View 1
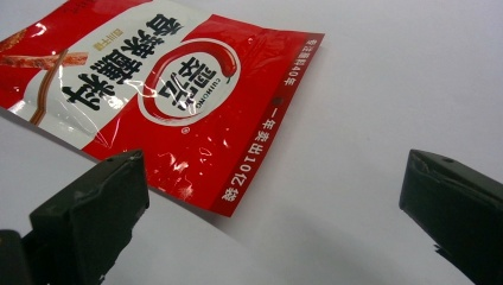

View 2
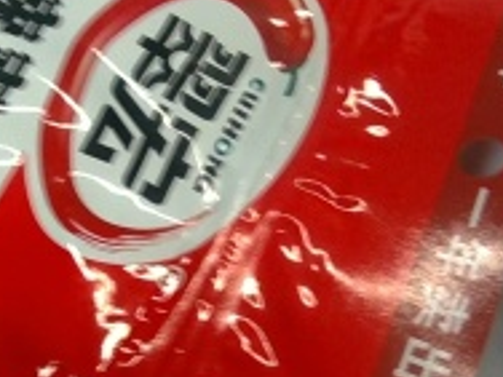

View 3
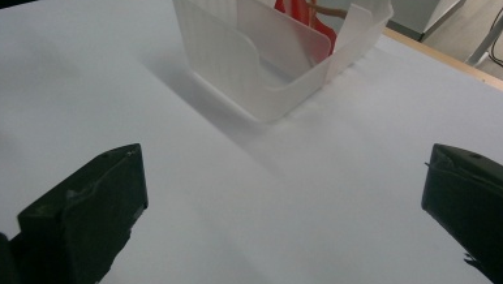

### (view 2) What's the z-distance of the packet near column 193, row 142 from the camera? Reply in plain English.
About 5in.

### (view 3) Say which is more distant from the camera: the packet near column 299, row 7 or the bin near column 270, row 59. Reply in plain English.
Looks like the bin.

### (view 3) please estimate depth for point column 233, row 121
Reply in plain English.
About 11in.

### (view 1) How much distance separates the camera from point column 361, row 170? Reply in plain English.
Maybe 6in.

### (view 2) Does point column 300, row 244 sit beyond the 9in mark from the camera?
no

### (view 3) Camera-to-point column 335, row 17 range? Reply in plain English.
It's roughly 10in from the lens.

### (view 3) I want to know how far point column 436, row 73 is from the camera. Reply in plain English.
It's roughly 13in from the lens.

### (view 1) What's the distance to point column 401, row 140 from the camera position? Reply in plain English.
Estimated at 6in.

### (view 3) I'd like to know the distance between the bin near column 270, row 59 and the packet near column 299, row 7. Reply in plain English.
roughly 3in

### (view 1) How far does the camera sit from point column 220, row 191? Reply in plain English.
Roughly 5in.

